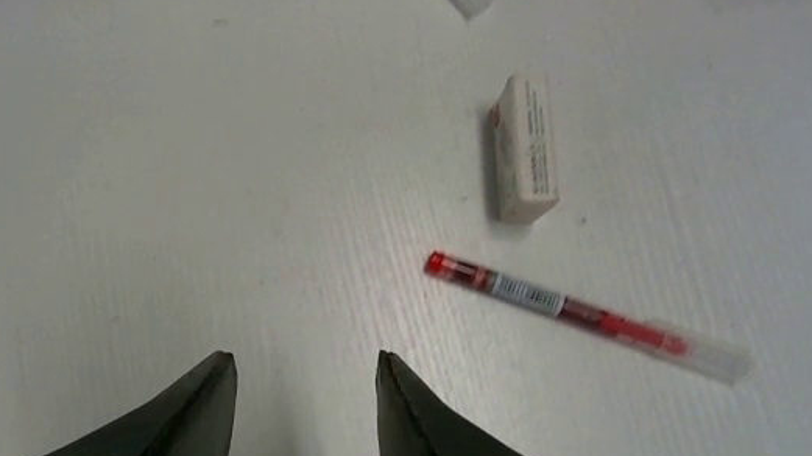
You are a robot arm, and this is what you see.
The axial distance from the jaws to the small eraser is 13 centimetres.
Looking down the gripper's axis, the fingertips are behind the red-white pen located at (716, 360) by 6 centimetres.
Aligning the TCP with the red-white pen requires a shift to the right.
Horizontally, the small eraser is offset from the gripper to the right.
